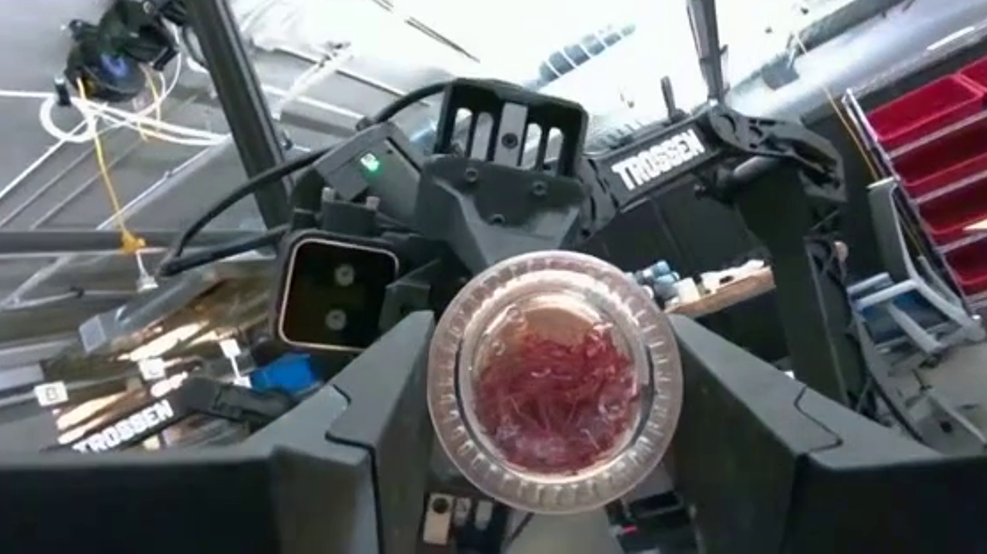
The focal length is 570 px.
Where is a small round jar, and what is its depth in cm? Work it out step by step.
Position in the image: (555, 376)
Edge pixels: (554, 252), (554, 512)
Apparent size = 512 − 252 = 260 px
Real size ≈ 4.0 cm
Depth = focal length × real size ÷ apparent size = 570 × 4.0 ÷ 260 = 8.8 cm
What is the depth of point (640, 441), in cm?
8.8
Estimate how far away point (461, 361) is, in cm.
9.0
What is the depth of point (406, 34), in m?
3.679
